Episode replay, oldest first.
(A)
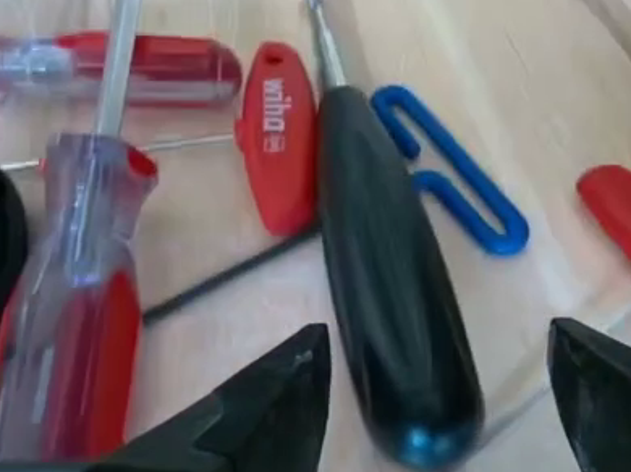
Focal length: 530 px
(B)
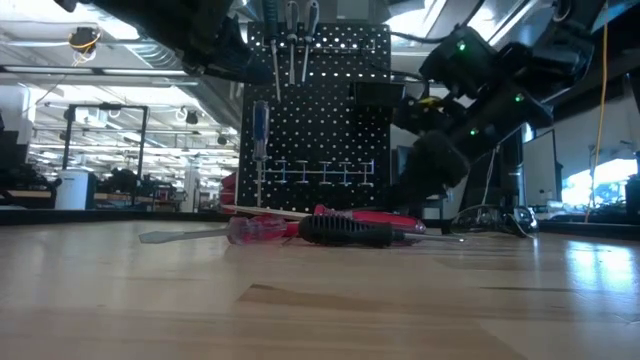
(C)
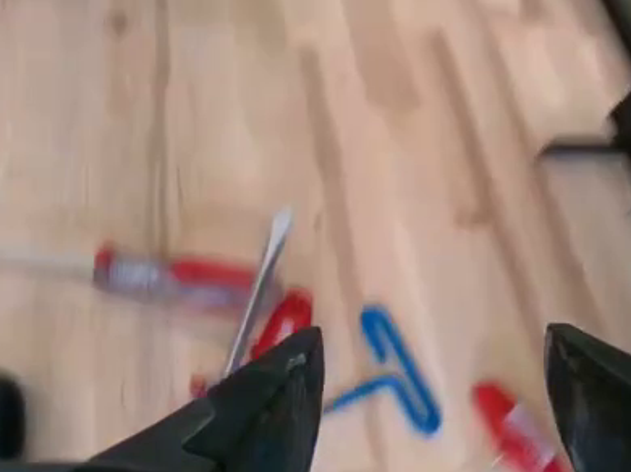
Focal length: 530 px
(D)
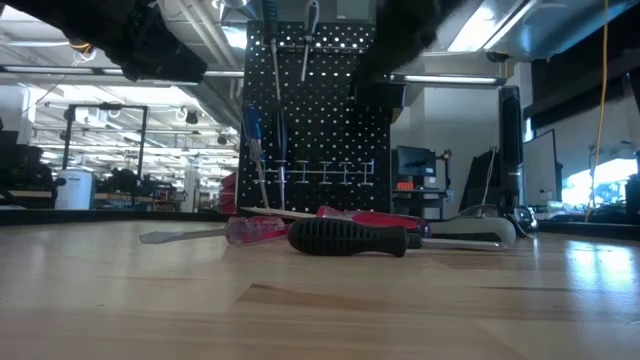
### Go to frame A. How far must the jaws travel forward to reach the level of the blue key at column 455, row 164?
roughly 80 mm

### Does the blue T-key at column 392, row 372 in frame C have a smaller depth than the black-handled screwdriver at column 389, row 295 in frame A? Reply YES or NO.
NO

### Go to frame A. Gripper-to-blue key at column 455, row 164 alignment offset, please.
13 mm right and 23 mm up

